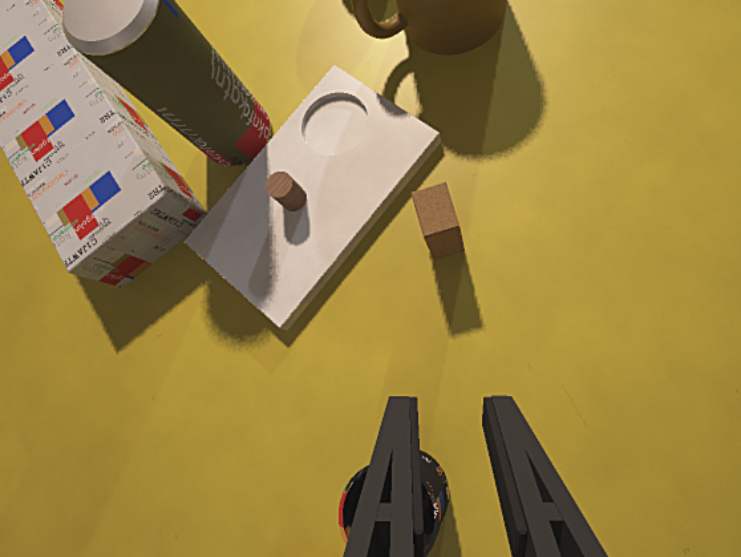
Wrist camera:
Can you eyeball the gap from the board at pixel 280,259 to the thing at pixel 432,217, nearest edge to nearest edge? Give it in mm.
26

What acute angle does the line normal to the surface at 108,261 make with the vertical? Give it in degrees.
90

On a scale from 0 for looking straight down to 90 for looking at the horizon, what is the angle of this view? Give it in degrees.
19

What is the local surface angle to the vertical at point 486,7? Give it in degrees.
2

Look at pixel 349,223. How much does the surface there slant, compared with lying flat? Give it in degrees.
0

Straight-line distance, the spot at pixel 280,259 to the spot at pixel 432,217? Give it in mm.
112

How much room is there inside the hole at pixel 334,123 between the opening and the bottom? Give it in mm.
5

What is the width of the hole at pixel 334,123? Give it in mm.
48

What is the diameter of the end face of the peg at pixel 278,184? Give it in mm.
18

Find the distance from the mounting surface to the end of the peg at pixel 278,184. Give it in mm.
25

